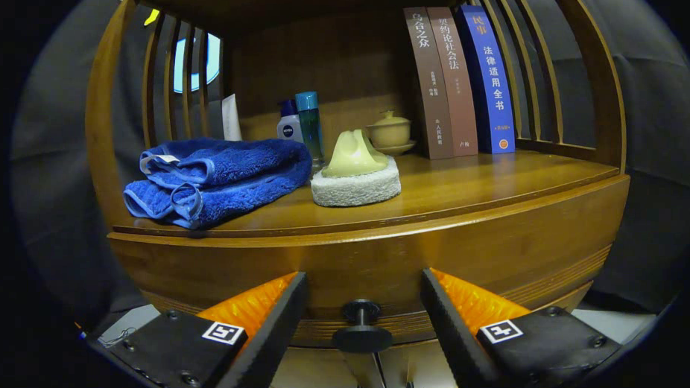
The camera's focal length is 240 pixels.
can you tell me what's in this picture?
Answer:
a gripper is in front of a wooden shelf unit holding a folded towel, a couple of bottles, a brush-like item with a pale yellow handle, a lidded cup and some thick books.
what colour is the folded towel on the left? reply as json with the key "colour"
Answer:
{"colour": "blue"}
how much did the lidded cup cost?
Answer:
i can't tell its price from a photo.
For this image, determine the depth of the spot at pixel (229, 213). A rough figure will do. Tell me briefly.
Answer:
In this image, the depth of the spot at pixel (229, 213) is roughly 17 centimeters.
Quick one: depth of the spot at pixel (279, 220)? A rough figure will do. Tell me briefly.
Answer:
From the lens, the spot at pixel (279, 220) is about 17 centimeters away.
